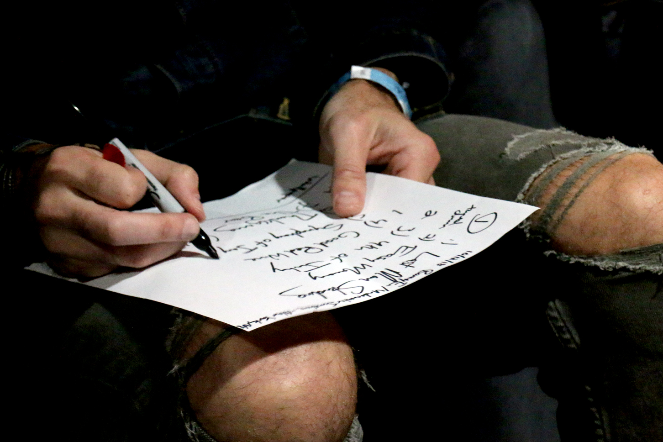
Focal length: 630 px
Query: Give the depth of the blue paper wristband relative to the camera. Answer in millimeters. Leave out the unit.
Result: 478
